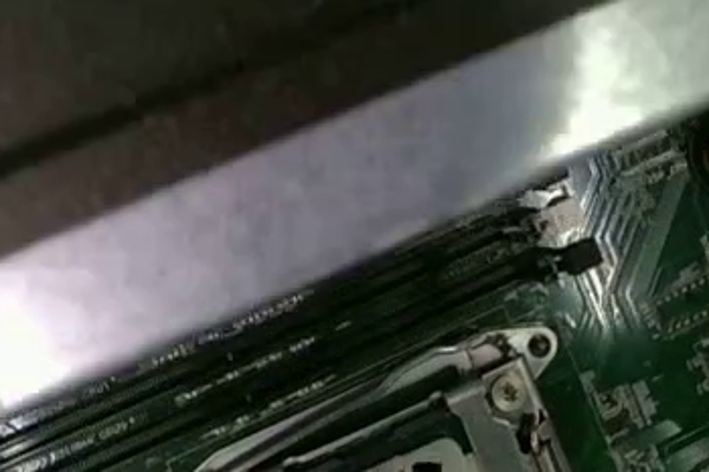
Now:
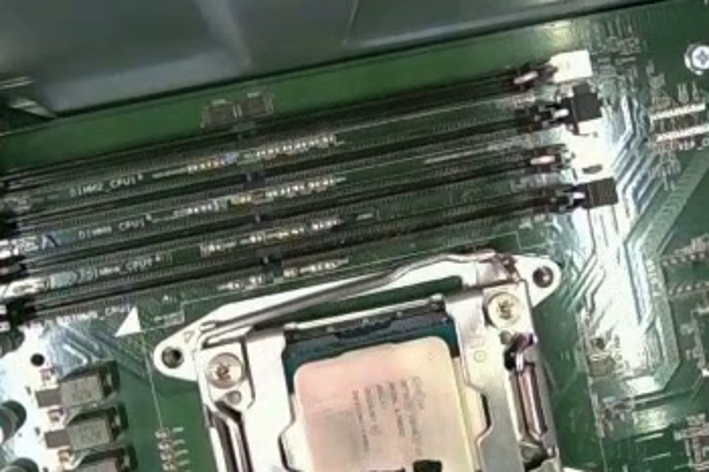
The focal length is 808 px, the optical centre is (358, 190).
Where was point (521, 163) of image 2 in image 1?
[494, 235]
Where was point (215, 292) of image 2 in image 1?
[201, 442]
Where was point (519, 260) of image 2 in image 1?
[512, 334]
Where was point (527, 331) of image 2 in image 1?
[536, 407]
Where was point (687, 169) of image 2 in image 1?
[661, 201]
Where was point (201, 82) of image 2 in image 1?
hidden
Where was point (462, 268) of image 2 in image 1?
[455, 358]
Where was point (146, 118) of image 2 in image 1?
hidden
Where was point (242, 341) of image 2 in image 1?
out of view
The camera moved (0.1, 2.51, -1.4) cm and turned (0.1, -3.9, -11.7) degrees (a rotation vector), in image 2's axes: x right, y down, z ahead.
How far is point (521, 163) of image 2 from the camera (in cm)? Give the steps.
Match in image 1: (494, 235)
Lens distortion: small
Corrected for the turn = (494, 235) rotated by (-0.1, 3.9, 11.7) degrees = (539, 270)
Parallax in y = 270 - 163 = 107 px
Pixels from centre = 270 - 190 = 80 px
Depth = (focal length * move down - pixels from centre * move ahead) / parallax = (808 * 2.51 - 80 * (-1.4)) / 107 = (2028.08 - (-112)) / 107 = 2140.08 / 107 = 20.0 cm
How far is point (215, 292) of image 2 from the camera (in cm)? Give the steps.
Match in image 1: (201, 442)
Lens distortion: small
Corrected for the turn = (201, 442) rotated by (-0.1, 3.9, 11.7) degrees = (210, 409)
Parallax in y = 409 - 292 = 117 px
Pixels from centre = 409 - 190 = 219 px
Depth = (focal length * move down - pixels from centre * move ahead) / parallax = (808 * 2.51 - 219 * (-1.4)) / 117 = (2028.08 - (-306.6)) / 117 = 2334.68 / 117 = 20.0 cm
